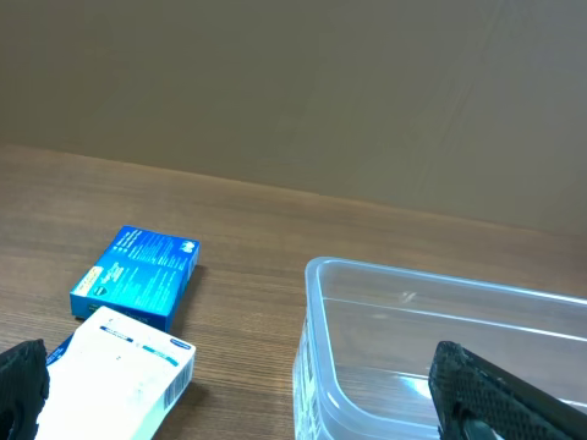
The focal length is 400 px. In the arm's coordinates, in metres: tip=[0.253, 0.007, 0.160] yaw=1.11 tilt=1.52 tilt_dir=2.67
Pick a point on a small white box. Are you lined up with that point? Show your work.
Small white box: pixel (120, 366)
Where the gripper would land if lowered vertically: below the picture
Offset right in the picture: about -0.055 m
Offset up in the picture: about 0.104 m
Picture right, in the arm's axes = (cos(yaw), sin(yaw)) = (cos(1.11), sin(1.11)) = (0.445, 0.896)
Picture up, in the arm's axes = (-sin(yaw), cos(yaw)) = (-0.896, 0.445)
Move = offset right * picture right + offset up * picture up = -0.055 * (0.445, 0.896) + 0.104 * (-0.896, 0.445) = (-0.118, -0.003) m
Target = tip + move = (0.253, 0.007) + (-0.118, -0.003) = (0.135, 0.004) m
Distance to move = sqrt((-0.118)^2 + (-0.003)^2) = 0.118 m
Lined up (within 0.02 m)? 0.118 >= 0.02, so no
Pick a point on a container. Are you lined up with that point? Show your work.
Container: pixel (383, 311)
Where the gripper would land if lowered vertically: below the picture
Offset right in the picture: about 0.126 m
Offset up in the picture: about 0.162 m
Picture right, in the arm's axes = (cos(yaw), sin(yaw)) = (cos(1.11), sin(1.11)) = (0.445, 0.896)
Picture up, in the arm's axes = (-sin(yaw), cos(yaw)) = (-0.896, 0.445)
Move = offset right * picture right + offset up * picture up = 0.126 * (0.445, 0.896) + 0.162 * (-0.896, 0.445) = (-0.089, 0.185) m
Target = tip + move = (0.253, 0.007) + (-0.089, 0.185) = (0.164, 0.192) m
Distance to move = sqrt((-0.089)^2 + 0.185^2) = 0.205 m
Lined up (within 0.02 m)? 0.205 >= 0.02, so no
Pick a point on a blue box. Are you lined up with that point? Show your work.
Blue box: pixel (138, 275)
Where the gripper would land if lowered vertically: below the picture
Offset right in the picture: about -0.068 m
Offset up in the picture: about 0.215 m
Picture right, in the arm's axes = (cos(yaw), sin(yaw)) = (cos(1.11), sin(1.11)) = (0.445, 0.896)
Picture up, in the arm's axes = (-sin(yaw), cos(yaw)) = (-0.896, 0.445)
Move = offset right * picture right + offset up * picture up = -0.068 * (0.445, 0.896) + 0.215 * (-0.896, 0.445) = (-0.223, 0.035) m
Target = tip + move = (0.253, 0.007) + (-0.223, 0.035) = (0.030, 0.042) m
Distance to move = sqrt((-0.223)^2 + 0.035^2) = 0.226 m
Lined up (within 0.02 m)? 0.226 >= 0.02, so no
